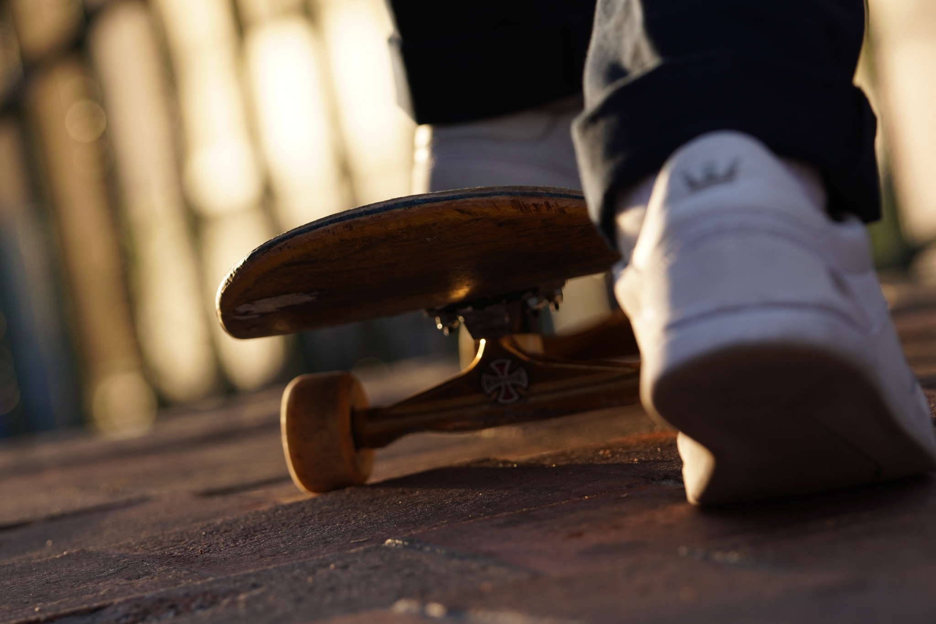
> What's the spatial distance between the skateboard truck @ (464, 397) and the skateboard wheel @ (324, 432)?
7.2 cm.
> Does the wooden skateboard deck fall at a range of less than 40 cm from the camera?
Nope.
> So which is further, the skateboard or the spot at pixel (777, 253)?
The skateboard.
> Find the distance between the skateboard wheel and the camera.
68.9 cm.
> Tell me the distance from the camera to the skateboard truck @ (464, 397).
70.7 cm.
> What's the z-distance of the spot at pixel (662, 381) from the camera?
44.5 cm.
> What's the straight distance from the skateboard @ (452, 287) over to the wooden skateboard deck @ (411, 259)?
6.4 cm.
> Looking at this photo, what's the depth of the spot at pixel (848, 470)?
47.9 cm.
